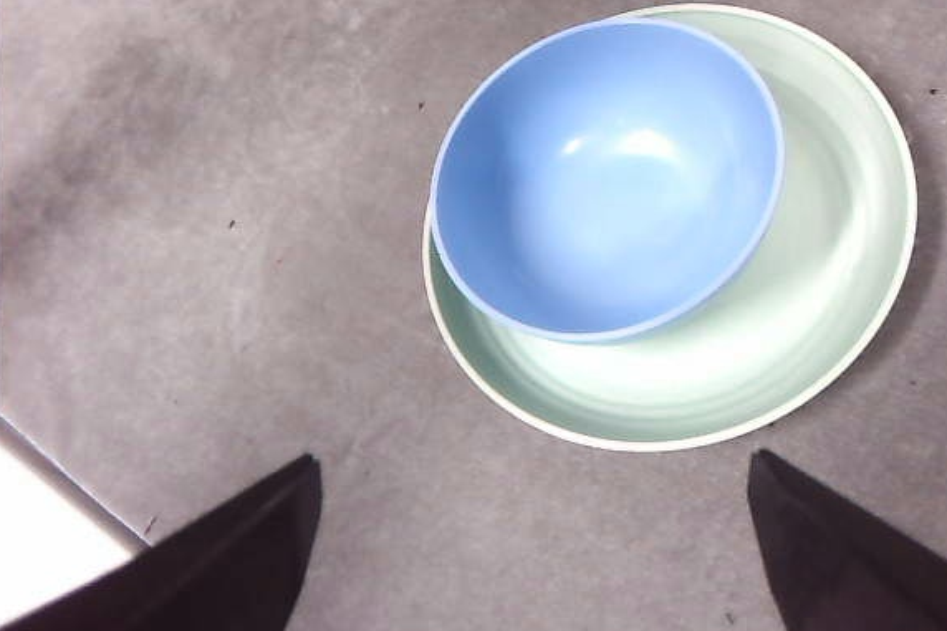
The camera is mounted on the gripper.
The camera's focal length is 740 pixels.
What is the lateral distance, with direction, from the gripper tips to the bowl @ (605, 176)? No need to be exact. 3cm to the right
how much to nudge the hand left or right for the plate @ (820, 284)
No need to be exact. 11cm to the right
In gripper-forward terms, how far away is the plate @ (820, 284) from the tips? No need to be exact. 17cm
